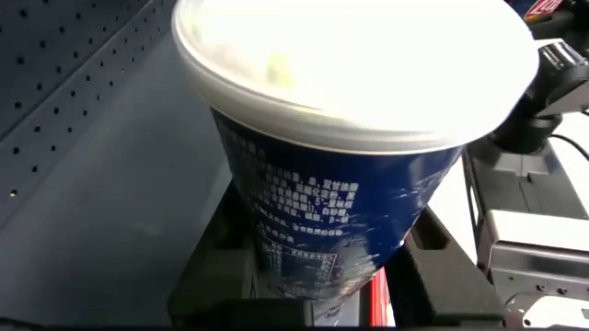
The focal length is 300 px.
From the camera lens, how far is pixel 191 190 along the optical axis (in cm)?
27.7

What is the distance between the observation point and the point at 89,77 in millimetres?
324

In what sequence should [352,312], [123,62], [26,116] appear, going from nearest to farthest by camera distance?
[352,312], [26,116], [123,62]

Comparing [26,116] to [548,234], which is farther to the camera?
[548,234]

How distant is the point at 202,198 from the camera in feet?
0.895

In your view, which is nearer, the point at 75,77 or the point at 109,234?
the point at 109,234

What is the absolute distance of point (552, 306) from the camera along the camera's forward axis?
376mm

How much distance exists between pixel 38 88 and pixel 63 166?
0.073 metres

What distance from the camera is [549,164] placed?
0.497 metres

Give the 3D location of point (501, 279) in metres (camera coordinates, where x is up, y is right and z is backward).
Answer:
(-0.145, 0.283, -0.408)

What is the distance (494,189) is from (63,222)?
21.97 inches

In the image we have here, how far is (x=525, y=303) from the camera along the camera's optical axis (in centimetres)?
37.9

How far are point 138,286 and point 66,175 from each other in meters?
0.141

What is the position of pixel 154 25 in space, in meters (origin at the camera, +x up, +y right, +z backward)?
(0.209, -0.196, -0.427)

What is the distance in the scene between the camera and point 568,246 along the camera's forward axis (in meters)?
0.409

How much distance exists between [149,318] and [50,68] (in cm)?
24.3

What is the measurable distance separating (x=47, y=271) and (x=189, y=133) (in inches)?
6.57

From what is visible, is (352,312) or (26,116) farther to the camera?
(26,116)

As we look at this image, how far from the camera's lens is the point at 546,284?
1.329 ft

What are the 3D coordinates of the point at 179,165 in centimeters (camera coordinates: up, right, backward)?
(0.6, -11.1, -29.6)

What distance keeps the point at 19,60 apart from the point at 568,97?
0.632 m

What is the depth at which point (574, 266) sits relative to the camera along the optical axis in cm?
40.6

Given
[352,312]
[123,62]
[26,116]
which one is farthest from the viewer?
[123,62]
